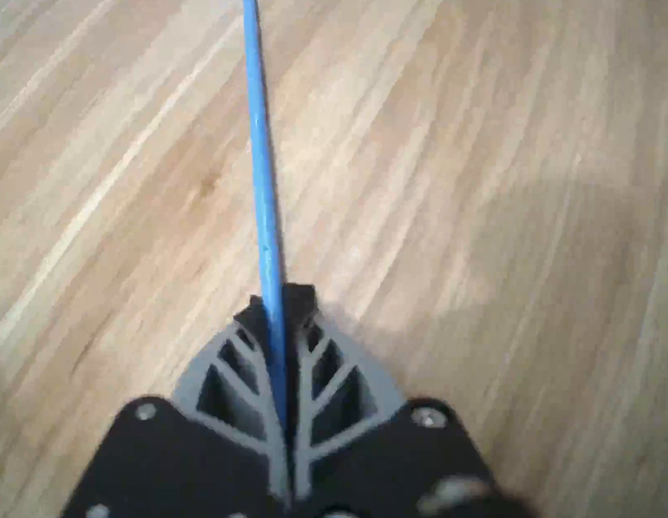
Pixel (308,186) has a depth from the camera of 13.8 cm.
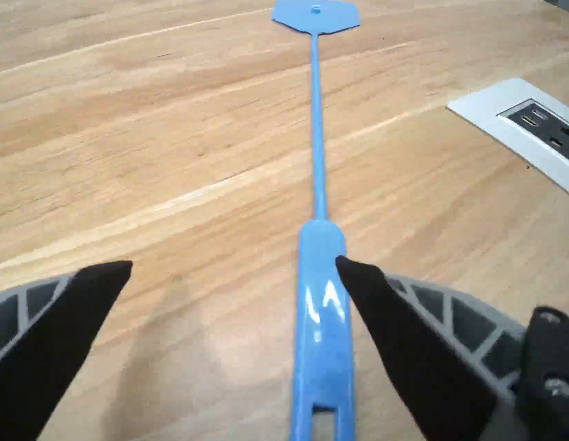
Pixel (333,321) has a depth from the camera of 13.9 cm.
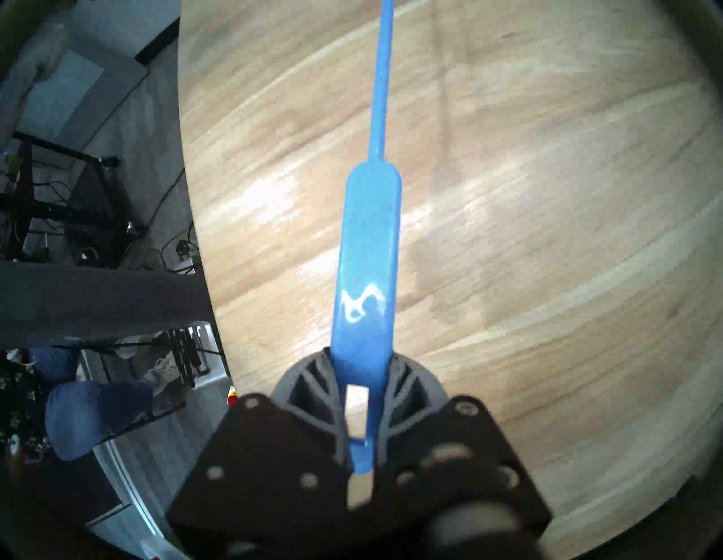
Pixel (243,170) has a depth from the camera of 23.2 cm.
